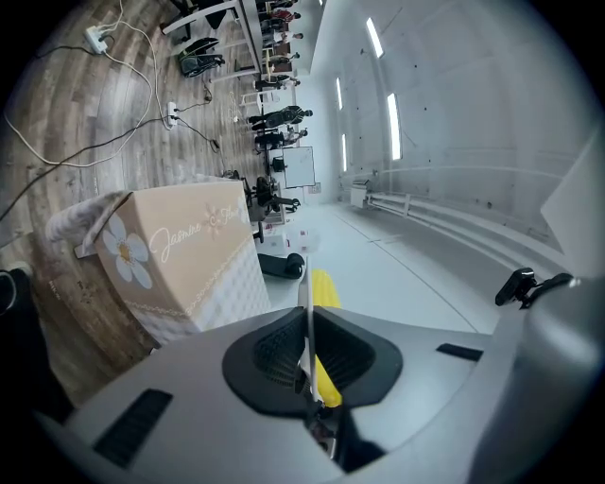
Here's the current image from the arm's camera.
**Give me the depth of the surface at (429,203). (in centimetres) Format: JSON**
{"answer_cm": 136.3}

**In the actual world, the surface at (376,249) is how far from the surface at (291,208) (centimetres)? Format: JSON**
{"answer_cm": 293.0}

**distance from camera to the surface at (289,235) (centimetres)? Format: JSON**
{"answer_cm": 177.2}

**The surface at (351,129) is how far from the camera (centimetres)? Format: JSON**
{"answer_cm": 335.5}

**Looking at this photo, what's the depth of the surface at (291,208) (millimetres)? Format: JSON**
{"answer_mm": 4103}

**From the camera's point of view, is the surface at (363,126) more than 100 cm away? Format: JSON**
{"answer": true}

